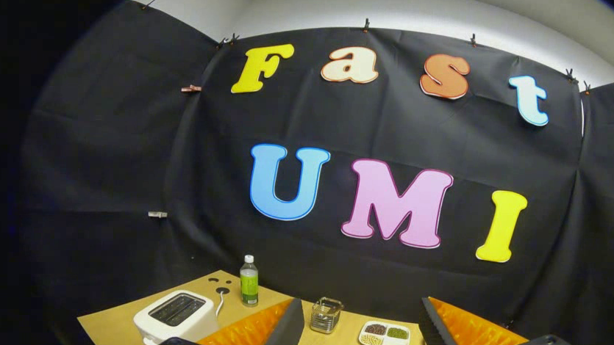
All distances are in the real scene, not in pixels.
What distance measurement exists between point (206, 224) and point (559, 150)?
5.156 feet

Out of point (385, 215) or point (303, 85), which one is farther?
point (303, 85)

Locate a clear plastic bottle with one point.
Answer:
(248, 282)

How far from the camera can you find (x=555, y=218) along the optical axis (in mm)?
528

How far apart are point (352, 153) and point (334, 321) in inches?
25.34

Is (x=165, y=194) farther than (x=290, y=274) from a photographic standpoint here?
Yes

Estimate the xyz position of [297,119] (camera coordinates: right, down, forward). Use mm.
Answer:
(-45, -239, 930)

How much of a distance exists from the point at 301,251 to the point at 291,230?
3.86 inches

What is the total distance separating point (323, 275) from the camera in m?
0.81

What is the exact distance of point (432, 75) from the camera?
0.77 metres

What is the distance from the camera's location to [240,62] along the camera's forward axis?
1.10 metres

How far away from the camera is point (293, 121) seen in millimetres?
934

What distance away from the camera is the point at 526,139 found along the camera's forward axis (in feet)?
2.02

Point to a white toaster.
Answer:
(175, 314)

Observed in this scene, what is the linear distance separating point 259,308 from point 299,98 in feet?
2.96

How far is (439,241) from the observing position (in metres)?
0.69

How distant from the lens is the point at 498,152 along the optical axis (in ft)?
2.14

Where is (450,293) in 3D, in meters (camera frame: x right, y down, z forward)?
(0.494, 0.495, 0.642)
